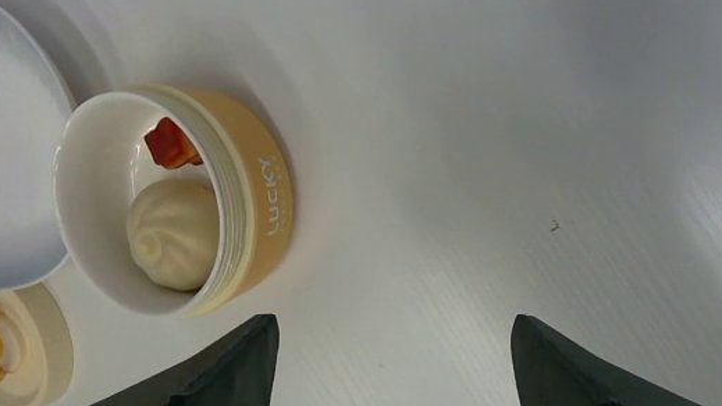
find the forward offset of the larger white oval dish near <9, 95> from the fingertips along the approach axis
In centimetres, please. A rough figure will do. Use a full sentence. The approach depth from the fingertips to the larger white oval dish near <9, 95> is about 22 centimetres.
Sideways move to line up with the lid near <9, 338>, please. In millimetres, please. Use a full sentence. The left-right offset of the lid near <9, 338> with respect to the end effector is 276 millimetres to the left.
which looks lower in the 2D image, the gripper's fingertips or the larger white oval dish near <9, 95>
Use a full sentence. The gripper's fingertips are lower in the 2D image.
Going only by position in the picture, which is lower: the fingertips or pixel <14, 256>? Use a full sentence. In the picture, the fingertips appear lower than pixel <14, 256>.
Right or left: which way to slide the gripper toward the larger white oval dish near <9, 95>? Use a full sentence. The lateral correction needed for the larger white oval dish near <9, 95> is to the left.
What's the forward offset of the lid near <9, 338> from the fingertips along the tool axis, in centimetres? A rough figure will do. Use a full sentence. Projected onto the approach axis, the distance from the fingertips to the lid near <9, 338> comes to 12 centimetres.
